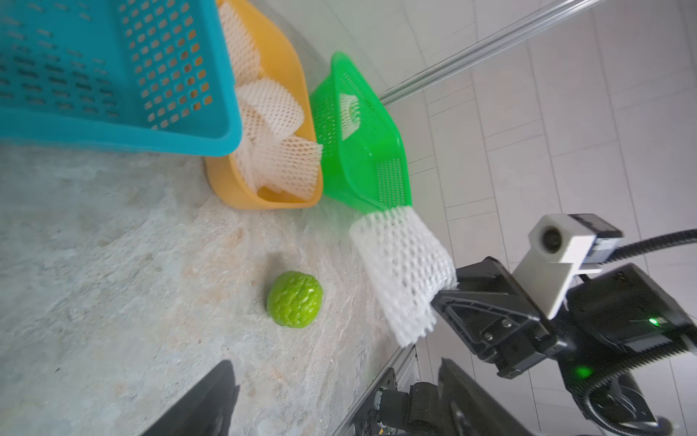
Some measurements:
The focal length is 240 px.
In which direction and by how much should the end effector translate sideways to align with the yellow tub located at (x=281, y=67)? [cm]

8.8 to the left

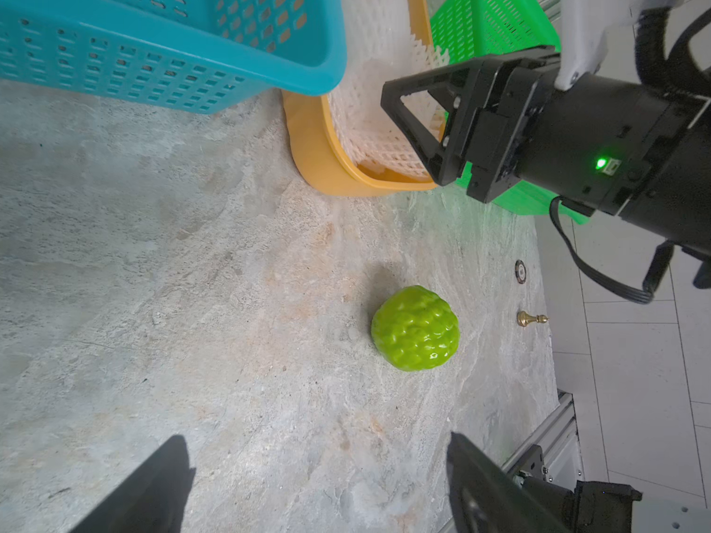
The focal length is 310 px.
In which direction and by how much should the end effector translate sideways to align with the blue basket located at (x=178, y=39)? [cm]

5.5 to the left

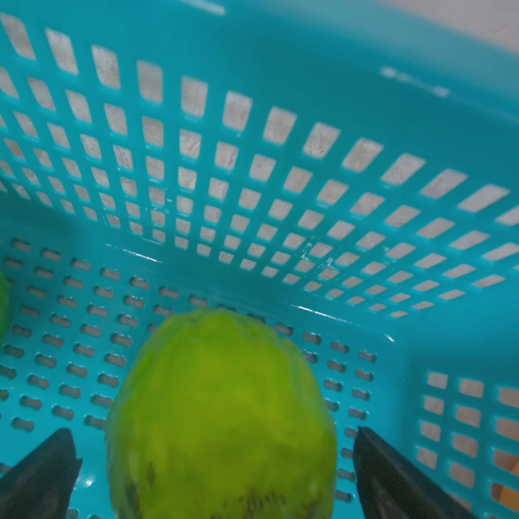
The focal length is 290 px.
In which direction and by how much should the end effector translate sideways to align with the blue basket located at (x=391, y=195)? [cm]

4.8 to the right

